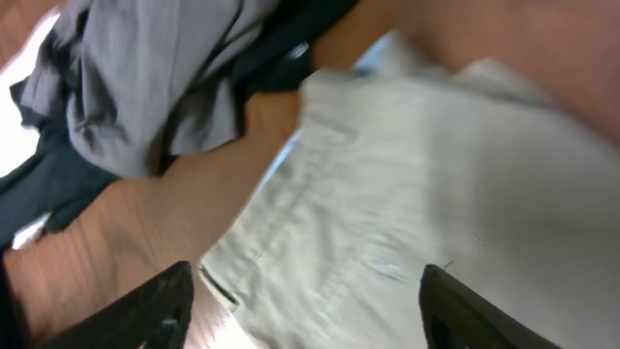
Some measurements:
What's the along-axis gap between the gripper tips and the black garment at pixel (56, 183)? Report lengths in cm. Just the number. 26.4
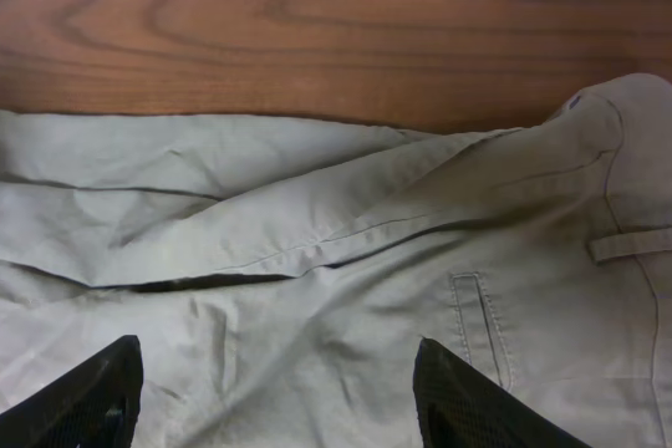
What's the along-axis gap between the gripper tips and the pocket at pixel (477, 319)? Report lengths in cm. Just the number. 11.1
